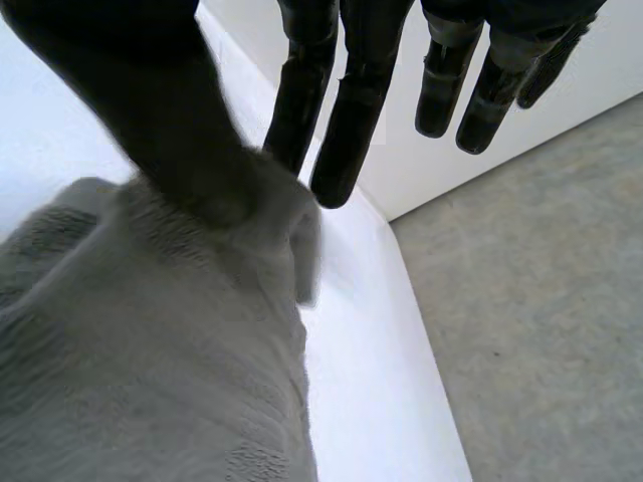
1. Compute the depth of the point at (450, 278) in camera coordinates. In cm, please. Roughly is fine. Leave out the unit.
76
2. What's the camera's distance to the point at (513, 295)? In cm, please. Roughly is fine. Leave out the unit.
67
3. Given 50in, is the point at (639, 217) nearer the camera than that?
yes
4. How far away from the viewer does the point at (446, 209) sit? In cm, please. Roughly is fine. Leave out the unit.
85
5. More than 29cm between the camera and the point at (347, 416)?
yes
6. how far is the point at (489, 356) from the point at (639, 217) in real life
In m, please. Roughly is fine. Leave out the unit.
0.32
